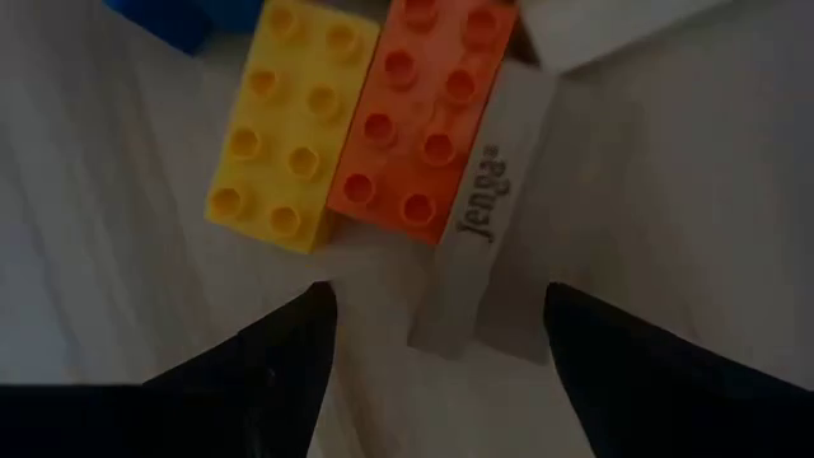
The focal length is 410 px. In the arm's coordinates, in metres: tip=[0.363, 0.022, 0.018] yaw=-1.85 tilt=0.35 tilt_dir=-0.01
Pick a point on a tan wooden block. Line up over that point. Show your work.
Tan wooden block: at (489, 242)
Where the gripper would land: (447, 304)
Gap right in the image ≈ 0.011 m
Gap up in the image ≈ 0.017 m
Image right, in the arm's axes = (cos(yaw), sin(yaw)) = (cos(-1.85), sin(-1.85)) = (-0.276, -0.961)
Image up, in the arm's axes = (-sin(yaw), cos(yaw)) = (0.961, -0.276)
Move = gap right · image right + gap up · image up = 0.011 · (-0.276, -0.961) + 0.017 · (0.961, -0.276) = (0.013, -0.015) m
Target = tip + move = (0.363, 0.022) + (0.013, -0.015) = (0.376, 0.007) m
Distance to move = √(0.013² + (-0.015)²) = 0.01985 m
Lined up before moving (within 0.02 m)? 0.01985 < 0.02, so yes
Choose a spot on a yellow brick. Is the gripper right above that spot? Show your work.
Yellow brick: at (286, 127)
Where the gripper would land: (447, 304)
Gap right in the image ≈ -0.042 m
Gap up in the image ≈ 0.047 m
Image right, in the arm's axes = (cos(yaw), sin(yaw)) = (cos(-1.85), sin(-1.85)) = (-0.276, -0.961)
Image up, in the arm's axes = (-sin(yaw), cos(yaw)) = (0.961, -0.276)
Move = gap right · image right + gap up · image up = -0.042 · (-0.276, -0.961) + 0.047 · (0.961, -0.276) = (0.057, 0.027) m
Target = tip + move = (0.363, 0.022) + (0.057, 0.027) = (0.420, 0.049) m
Distance to move = √(0.057² + 0.027²) = 0.063 m
Lined up (within 0.02 m)? 0.063 ≥ 0.02, so no
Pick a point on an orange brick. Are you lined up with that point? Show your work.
Orange brick: at (425, 108)
Where the gripper would land: (447, 304)
Gap right in the image ≈ -0.005 m
Gap up in the image ≈ 0.052 m
Image right, in the arm's axes = (cos(yaw), sin(yaw)) = (cos(-1.85), sin(-1.85)) = (-0.276, -0.961)
Image up, in the arm's axes = (-sin(yaw), cos(yaw)) = (0.961, -0.276)
Move = gap right · image right + gap up · image up = -0.005 · (-0.276, -0.961) + 0.052 · (0.961, -0.276) = (0.051, -0.010) m
Target = tip + move = (0.363, 0.022) + (0.051, -0.010) = (0.414, 0.012) m
Distance to move = √(0.051² + (-0.010)²) = 0.052 m
Lined up (within 0.02 m)? 0.052 ≥ 0.02, so no
